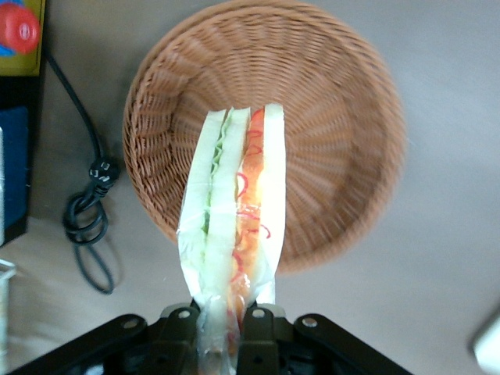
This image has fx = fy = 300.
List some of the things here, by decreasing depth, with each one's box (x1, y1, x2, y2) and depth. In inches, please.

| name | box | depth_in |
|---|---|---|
| black power cable | [43, 50, 120, 295] | 14.7 |
| brown wicker basket | [123, 0, 405, 271] | 13.4 |
| yellow box | [0, 0, 45, 76] | 12.3 |

